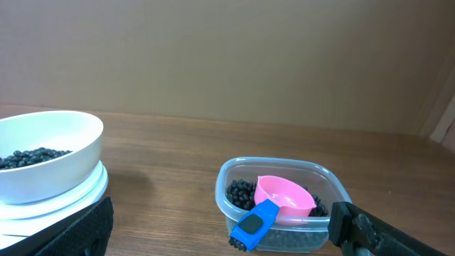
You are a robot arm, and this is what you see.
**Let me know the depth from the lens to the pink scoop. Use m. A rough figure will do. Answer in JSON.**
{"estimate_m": 0.31}

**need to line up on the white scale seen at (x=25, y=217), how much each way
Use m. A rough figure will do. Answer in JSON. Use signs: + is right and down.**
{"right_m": -0.24, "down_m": 0.14}

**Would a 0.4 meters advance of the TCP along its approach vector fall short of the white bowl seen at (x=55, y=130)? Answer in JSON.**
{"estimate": false}

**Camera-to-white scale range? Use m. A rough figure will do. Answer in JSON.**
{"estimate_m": 0.27}

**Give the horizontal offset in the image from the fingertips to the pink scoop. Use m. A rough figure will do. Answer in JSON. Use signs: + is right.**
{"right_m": 0.07}

